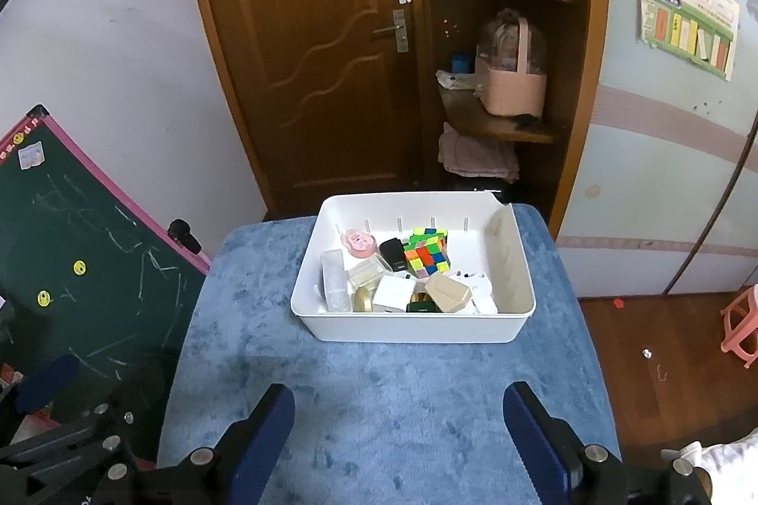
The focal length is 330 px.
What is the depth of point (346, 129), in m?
1.297
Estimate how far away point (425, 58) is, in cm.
101.3
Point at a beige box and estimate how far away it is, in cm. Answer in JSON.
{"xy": [448, 294], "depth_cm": 42.7}
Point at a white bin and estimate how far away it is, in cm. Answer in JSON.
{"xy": [412, 333], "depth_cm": 42.0}
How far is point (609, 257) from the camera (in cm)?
103.2
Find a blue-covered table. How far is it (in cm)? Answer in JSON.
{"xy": [396, 429], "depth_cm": 38.3}
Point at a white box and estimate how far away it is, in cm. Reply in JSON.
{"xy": [393, 294], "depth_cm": 47.0}
